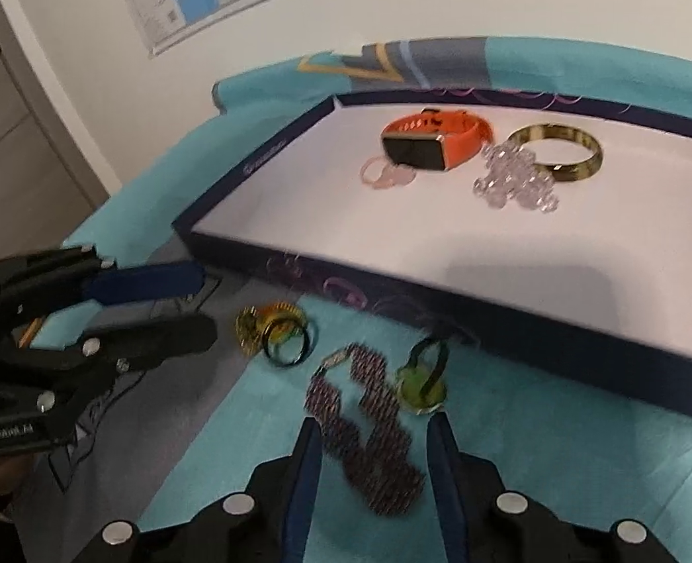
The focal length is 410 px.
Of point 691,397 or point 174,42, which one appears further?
point 174,42

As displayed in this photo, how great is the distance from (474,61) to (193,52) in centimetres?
48.3

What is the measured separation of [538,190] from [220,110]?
556mm

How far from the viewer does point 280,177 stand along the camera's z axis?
0.291 meters

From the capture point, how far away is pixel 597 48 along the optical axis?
24.9 cm

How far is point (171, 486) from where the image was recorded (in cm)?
14.6

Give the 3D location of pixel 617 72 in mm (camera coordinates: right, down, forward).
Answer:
(214, -179, 244)

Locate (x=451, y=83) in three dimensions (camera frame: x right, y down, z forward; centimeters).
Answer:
(10.0, -19.9, 36.0)

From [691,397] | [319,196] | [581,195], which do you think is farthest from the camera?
[319,196]

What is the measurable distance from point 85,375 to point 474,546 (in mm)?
129

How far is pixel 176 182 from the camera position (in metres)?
0.397

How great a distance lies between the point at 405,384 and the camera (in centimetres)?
14.2

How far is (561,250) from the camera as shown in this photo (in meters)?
0.165

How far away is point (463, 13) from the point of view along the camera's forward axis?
31.3 cm

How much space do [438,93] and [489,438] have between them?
0.244m

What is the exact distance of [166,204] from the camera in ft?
1.187

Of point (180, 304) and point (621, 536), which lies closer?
point (621, 536)
